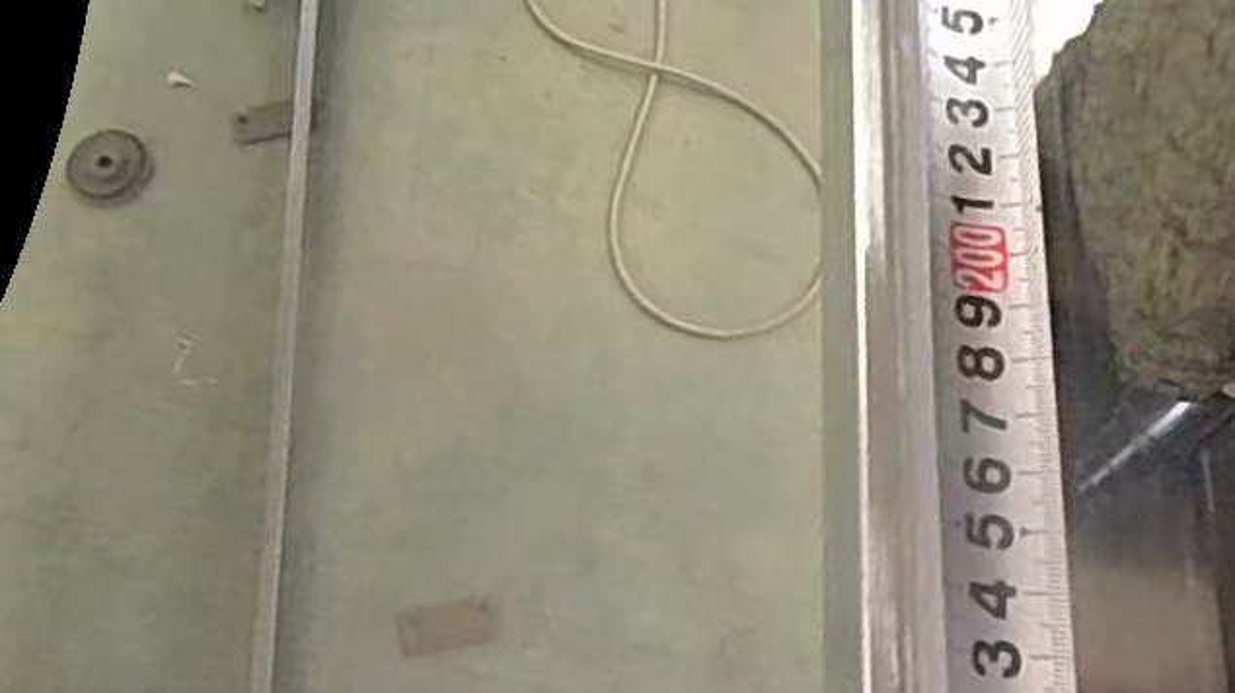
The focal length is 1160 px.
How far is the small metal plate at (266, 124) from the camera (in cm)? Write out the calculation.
Edge pixels: (232, 129), (292, 117)
True size ≈ 6.6 cm
Apparent size = √((292 − 232)² + (129 − 117)²) = 61 px
Distance from the camera = focal length × true size ÷ apparent size = 1160 × 6.6 ÷ 61 = 125.5 cm
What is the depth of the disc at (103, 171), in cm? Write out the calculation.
Edge pixels: (64, 167), (152, 168)
True size ≈ 9.2 cm
Apparent size = √((152 − 64)² + (168 − 167)²) = 88 px
Distance from the camera = focal length × true size ÷ apparent size = 1160 × 9.2 ÷ 88 = 121.3 cm
